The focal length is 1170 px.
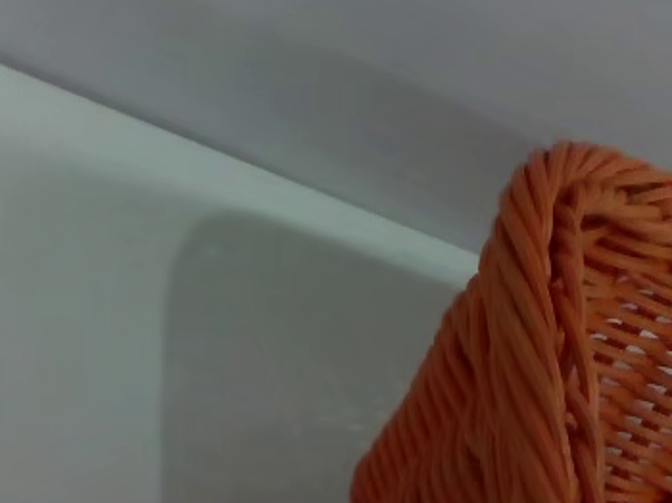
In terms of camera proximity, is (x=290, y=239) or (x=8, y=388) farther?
(x=290, y=239)

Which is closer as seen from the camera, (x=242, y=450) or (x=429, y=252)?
(x=242, y=450)

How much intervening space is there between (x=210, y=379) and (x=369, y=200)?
10.1 cm

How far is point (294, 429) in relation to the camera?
313 mm

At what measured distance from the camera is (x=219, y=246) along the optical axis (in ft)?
1.087

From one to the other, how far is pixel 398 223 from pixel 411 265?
0.017 m

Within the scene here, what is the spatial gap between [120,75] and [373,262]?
0.324ft

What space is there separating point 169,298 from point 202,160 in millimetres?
54

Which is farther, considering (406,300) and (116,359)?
(406,300)

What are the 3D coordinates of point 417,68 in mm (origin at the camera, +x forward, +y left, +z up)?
(330, -22, 51)

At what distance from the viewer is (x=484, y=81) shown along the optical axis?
33.6 cm

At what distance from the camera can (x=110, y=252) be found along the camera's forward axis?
30.4 centimetres

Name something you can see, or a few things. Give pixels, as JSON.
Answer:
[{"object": "basket", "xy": [538, 442]}]

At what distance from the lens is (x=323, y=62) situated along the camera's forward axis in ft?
1.077

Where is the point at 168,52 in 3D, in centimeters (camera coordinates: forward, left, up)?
(32.5, 4.7, 5.6)

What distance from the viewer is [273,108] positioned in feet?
1.124

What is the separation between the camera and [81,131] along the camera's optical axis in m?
0.321

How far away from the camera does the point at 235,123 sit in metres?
0.347
